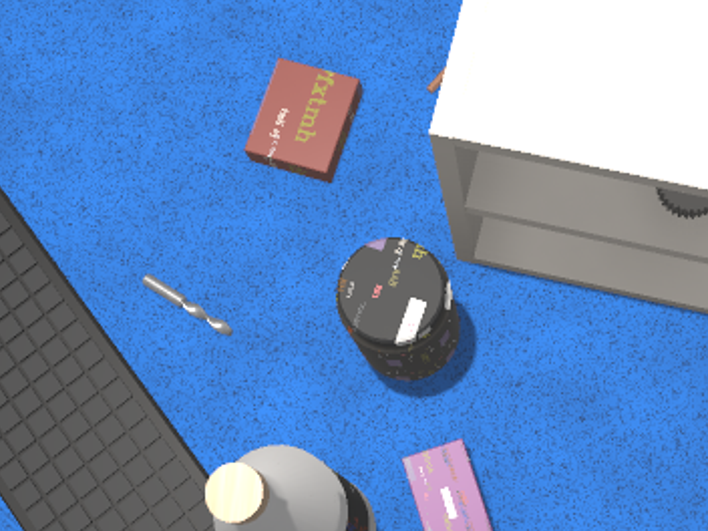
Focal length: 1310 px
Operator: Who's farther from the camera here, the jar near (x=399, y=308) or the box near (x=304, y=119)?
Robot: the box
Operator: distance the box near (x=304, y=119) and the bottle near (x=290, y=515)
Robot: 38 centimeters
Operator: Depth to the bottle near (x=290, y=515), please.
Robot: 74 centimeters
Operator: what depth is the spot at (x=646, y=477) at
Robot: 95 centimeters
Operator: Say how far the spot at (x=546, y=190) is from the jar near (x=399, y=308).
Robot: 12 centimeters
Operator: Distance of the spot at (x=417, y=286) from the lens?
Robot: 86 centimeters
Operator: What is the distance between the camera and the spot at (x=459, y=363)?
Robot: 98 centimeters
